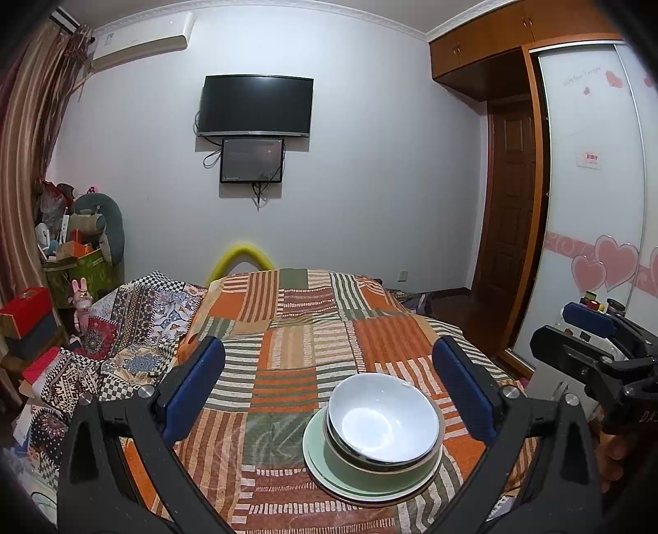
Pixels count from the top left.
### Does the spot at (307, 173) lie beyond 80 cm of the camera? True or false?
True

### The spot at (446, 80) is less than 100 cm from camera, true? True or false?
False

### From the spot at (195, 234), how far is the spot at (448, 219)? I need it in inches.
80.3 in

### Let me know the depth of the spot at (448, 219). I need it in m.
2.065 m

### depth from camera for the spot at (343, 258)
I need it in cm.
187.4 cm

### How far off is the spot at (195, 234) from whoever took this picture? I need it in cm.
150.5 cm

